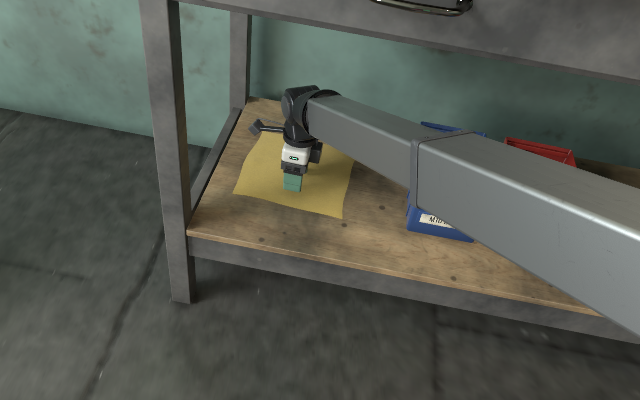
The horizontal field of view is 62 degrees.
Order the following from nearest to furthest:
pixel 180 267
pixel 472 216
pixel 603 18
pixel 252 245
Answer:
pixel 472 216, pixel 603 18, pixel 252 245, pixel 180 267

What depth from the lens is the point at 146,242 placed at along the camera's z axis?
1.341 m

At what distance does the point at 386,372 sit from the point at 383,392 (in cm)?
4.7

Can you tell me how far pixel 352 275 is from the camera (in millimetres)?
1084

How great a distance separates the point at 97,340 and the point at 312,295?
1.577 ft

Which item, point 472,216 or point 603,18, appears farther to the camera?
point 603,18

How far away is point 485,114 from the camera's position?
55.93 inches

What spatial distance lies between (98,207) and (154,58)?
2.381 ft

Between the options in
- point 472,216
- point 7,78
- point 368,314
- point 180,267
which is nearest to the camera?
point 472,216

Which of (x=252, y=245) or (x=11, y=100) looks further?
(x=11, y=100)

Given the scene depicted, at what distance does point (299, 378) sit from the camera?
1.124m

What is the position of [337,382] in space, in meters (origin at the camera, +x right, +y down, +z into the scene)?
(0.037, 0.383, 1.128)

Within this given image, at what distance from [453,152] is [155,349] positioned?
821mm

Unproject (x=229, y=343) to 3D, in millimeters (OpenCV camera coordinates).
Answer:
(-196, 311, 1164)

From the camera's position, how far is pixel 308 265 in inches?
42.69

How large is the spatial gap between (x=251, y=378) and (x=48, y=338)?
0.433 meters

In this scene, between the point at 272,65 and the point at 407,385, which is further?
the point at 272,65

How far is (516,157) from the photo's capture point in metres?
0.564

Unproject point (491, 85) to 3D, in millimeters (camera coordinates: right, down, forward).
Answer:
(435, -291, 1363)

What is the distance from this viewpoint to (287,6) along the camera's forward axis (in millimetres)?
718

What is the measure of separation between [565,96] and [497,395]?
74.8cm

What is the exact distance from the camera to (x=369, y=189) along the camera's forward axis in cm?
121.2

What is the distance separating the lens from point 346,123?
0.817m
